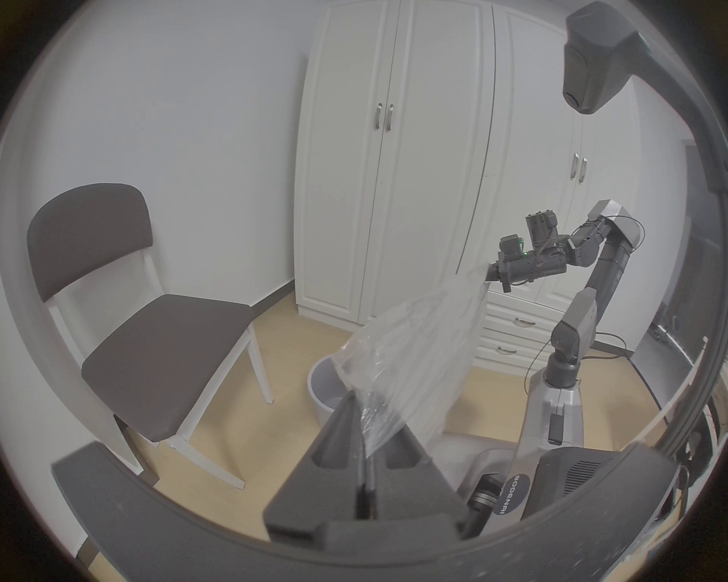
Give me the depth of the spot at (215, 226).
70.3 centimetres

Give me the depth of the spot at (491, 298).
76.2 centimetres

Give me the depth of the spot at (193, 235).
61.0 centimetres

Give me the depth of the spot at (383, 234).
80.8 centimetres

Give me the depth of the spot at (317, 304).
108.8 centimetres

